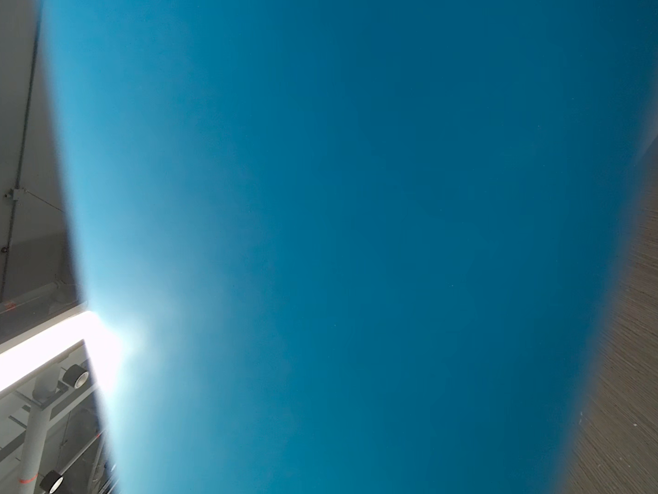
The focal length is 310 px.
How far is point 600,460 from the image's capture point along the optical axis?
17.47 inches

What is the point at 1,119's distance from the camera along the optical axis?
188.7cm

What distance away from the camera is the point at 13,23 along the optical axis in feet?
5.76

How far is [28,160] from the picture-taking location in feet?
7.04

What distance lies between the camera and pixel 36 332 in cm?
62.4

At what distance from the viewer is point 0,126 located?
74.88 inches

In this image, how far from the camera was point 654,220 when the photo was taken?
0.52 m

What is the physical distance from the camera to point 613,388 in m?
0.47

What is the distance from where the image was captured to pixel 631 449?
0.42m
